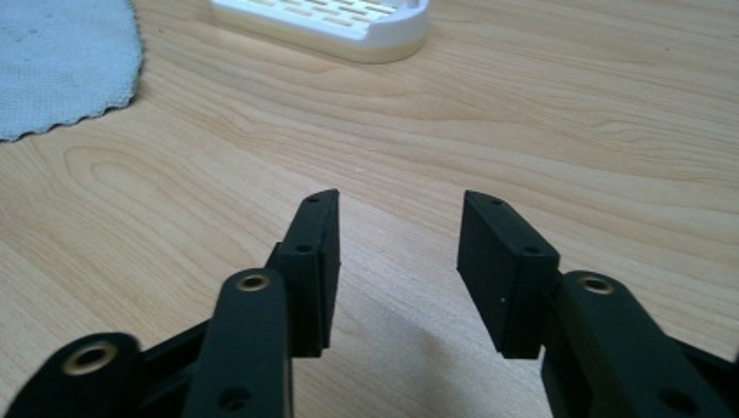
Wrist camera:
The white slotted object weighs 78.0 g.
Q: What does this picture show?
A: A black gripper is open above a light wood-grain surface, with part of a blue-grey cloth at the upper left and a white slotted dish at the top edge.
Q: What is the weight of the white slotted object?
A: 78.0 g
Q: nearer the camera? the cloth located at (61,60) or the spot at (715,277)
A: The spot at (715,277), I think.
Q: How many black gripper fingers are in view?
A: Two
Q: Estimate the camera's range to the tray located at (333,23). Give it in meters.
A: I'd estimate 0.242 metres.
